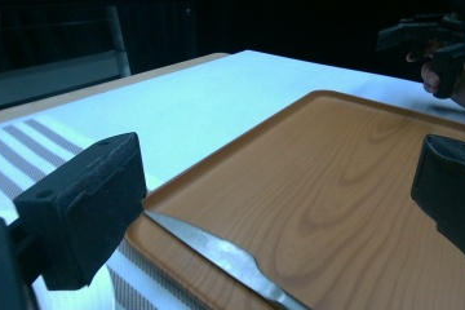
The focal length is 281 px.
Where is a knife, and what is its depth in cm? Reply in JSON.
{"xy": [224, 255], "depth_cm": 19.6}
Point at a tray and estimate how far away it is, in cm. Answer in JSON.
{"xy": [345, 168], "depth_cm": 29.4}
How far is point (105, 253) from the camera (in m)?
0.07
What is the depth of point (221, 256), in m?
0.19
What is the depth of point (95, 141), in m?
0.32
